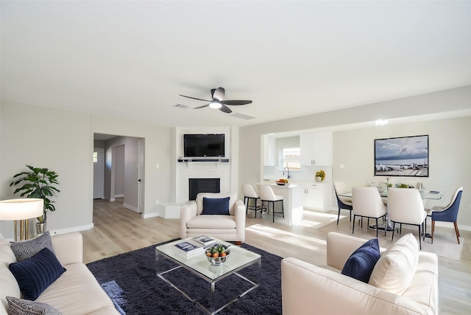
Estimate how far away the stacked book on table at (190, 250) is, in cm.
259.9
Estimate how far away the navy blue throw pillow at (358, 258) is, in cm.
145.9
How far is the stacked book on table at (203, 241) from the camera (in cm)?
288.2
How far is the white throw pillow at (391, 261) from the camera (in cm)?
131.9
